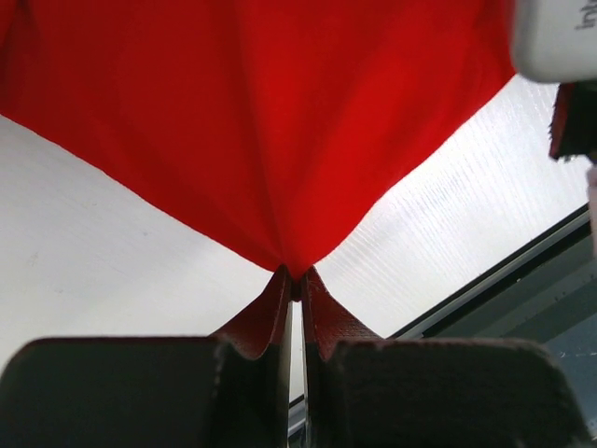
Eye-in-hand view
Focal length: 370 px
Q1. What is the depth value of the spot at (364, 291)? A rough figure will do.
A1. The distance between the lens and the spot at (364, 291) is 12 inches.

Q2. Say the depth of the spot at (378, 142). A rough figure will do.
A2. The estimated depth of the spot at (378, 142) from the camera is 8 inches.

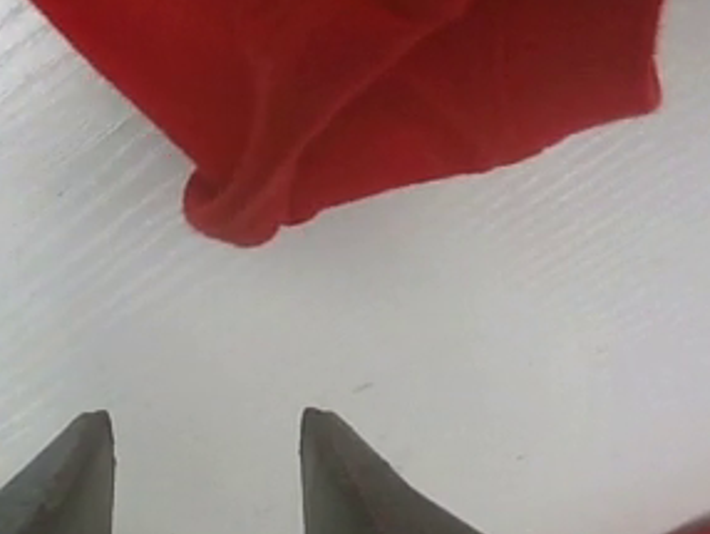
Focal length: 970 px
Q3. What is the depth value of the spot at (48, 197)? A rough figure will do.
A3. The distance between the lens and the spot at (48, 197) is 7 inches.

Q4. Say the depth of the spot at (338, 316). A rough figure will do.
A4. The estimated depth of the spot at (338, 316) from the camera is 8 inches.

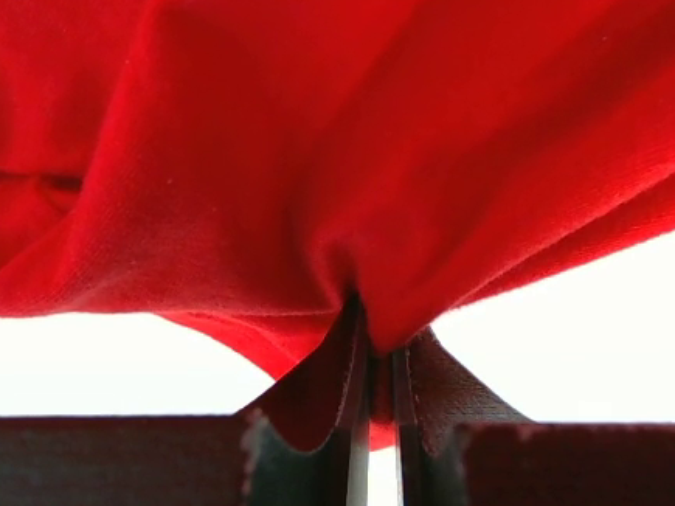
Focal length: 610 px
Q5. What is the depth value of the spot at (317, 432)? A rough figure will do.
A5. The distance between the lens and the spot at (317, 432) is 3 inches.

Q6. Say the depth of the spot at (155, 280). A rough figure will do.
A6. The estimated depth of the spot at (155, 280) from the camera is 5 inches.

